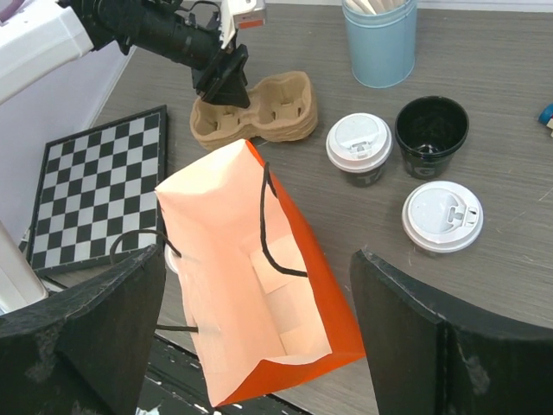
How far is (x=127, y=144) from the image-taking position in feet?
2.467

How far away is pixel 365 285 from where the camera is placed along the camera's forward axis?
0.128 metres

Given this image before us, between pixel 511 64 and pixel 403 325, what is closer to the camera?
pixel 403 325

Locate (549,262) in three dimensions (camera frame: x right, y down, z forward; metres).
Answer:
(0.352, 0.071, 0.488)

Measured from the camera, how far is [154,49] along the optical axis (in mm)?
468

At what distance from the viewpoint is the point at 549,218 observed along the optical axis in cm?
50.7

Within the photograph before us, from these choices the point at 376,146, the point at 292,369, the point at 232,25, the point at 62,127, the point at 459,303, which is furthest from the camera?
the point at 62,127

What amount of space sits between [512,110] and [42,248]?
2.829 feet

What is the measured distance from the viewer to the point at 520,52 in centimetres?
60.4

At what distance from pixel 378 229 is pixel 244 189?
24.9 cm

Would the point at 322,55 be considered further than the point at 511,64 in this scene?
Yes

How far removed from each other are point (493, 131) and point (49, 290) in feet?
2.695

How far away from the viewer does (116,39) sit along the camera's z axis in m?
0.422

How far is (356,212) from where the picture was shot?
0.586 metres

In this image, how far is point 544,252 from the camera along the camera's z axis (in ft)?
1.619

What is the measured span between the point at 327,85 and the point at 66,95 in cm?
60.2

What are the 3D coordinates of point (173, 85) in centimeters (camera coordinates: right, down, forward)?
(-22.5, -26.5, 80.6)

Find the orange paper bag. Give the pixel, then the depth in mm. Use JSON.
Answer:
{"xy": [231, 225], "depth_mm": 469}
